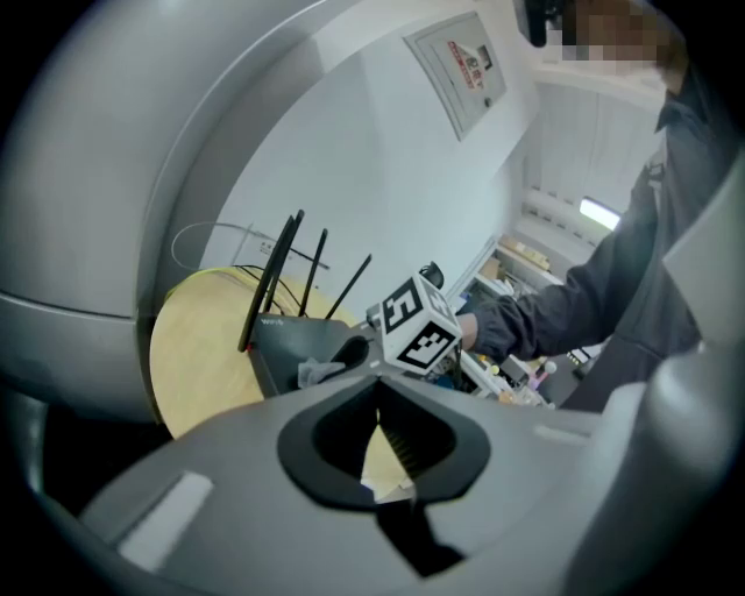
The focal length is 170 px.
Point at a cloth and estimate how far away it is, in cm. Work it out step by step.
Location: (316, 373)
Endpoints: (297, 377), (338, 362)
Apparent size = √((338 - 297)² + (377 - 362)²) = 44 px
Physical size ≈ 5.8 cm
Depth = focal length · physical size / apparent size = 170 · 5.8 / 44 = 22.4 cm
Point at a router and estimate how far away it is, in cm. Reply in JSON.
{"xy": [302, 339], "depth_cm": 29.0}
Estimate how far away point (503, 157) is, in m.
0.793
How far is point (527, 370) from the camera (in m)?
1.311
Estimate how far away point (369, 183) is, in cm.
53.8
